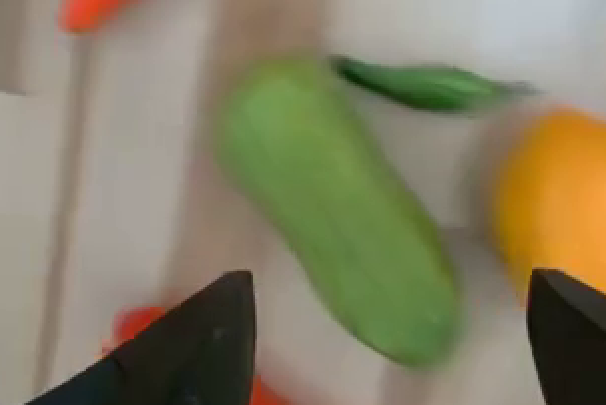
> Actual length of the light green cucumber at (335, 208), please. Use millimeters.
Around 111 millimeters
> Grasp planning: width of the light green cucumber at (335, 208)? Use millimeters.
Around 41 millimeters
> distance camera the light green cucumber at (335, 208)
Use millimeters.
Around 197 millimeters
